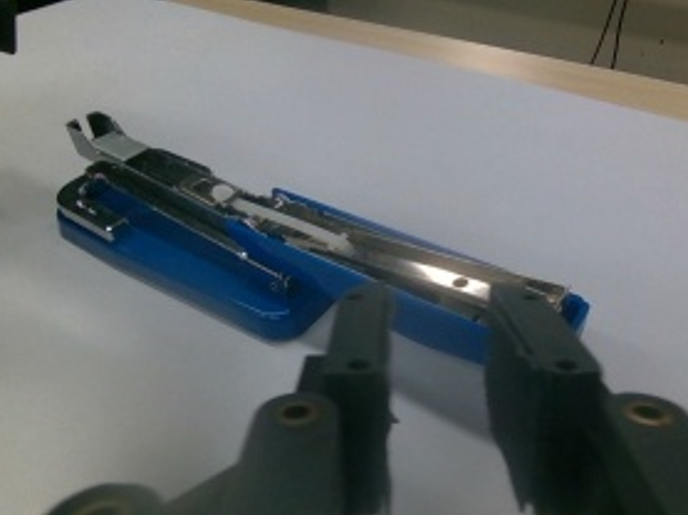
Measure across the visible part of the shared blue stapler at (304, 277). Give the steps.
Real span ≈ 4.5 cm
Edges: (282, 337), (330, 209)
Apparent span = √((330 − 282)² + (337 − 209)²) = 137 px
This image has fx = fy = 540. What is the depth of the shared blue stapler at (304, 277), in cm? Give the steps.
Distance = focal length × real span / apparent span = 540 × 4.5 / 137 = 17.7 cm
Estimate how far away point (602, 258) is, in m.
0.20
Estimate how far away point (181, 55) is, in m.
0.37
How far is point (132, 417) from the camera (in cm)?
16.1
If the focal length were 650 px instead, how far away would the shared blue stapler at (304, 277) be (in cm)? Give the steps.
Distance = focal length × real span / apparent span = 650 × 4.5 / 137 = 21.4 cm
